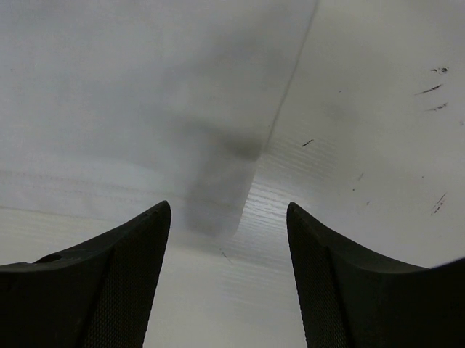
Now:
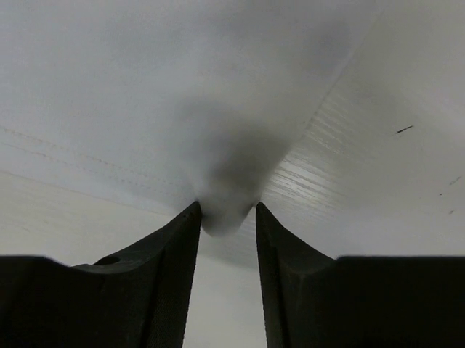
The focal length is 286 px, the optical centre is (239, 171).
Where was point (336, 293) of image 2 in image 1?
on the gripper
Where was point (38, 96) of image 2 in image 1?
[30, 154]
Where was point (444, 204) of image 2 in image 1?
[361, 197]
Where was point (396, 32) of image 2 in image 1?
[279, 77]
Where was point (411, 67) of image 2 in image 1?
[298, 99]
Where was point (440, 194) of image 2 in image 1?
[355, 190]
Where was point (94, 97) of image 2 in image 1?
[72, 149]
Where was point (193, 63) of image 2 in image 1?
[142, 116]
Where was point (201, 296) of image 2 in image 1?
[181, 312]
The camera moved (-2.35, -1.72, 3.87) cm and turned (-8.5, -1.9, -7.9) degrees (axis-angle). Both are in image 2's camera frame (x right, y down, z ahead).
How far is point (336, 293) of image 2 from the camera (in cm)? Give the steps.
Same point in image 1: it moves with the camera, so can't triangulate
Depth by eye ≈ 3.5 cm
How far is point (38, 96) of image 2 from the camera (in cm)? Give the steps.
Same point in image 1: (30, 154)
Lens distortion: small
Without the rotation = (30, 154) rotated by (8.5, 1.9, 7.9) degrees = (46, 83)
Parallax in y = 83 - 96 = -13 px
Pixels from centre = 83 - 171 = -88 px
Depth = (focal length × move down - pixels from centre × move ahead) / parallax = (286 × (-1.72) - (-88) × 3.87) / (-13) = (-491.92 - (-340.56)) / (-13) = -151.36 / (-13) = 11.6 cm
